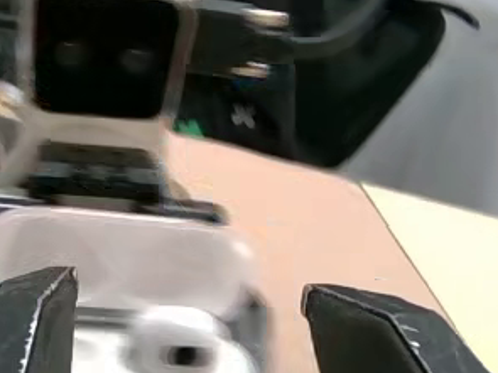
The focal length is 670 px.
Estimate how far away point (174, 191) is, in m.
0.182
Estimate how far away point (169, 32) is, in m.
0.169
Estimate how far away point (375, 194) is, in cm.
73.0
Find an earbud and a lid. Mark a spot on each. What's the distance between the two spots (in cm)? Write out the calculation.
Earbud: at (176, 341), depth ≈ 11.7 cm
Lid: at (137, 262), depth ≈ 13.2 cm
Gap across the image ≈ 1.5 cm
Depth gap = 13.2 - 11.7 = 1.5 cm
Straight-line distance = sqrt(gap across the image^2 + depth gap^2) = sqrt(1.5^2 + 1.5^2) = 2.1 cm
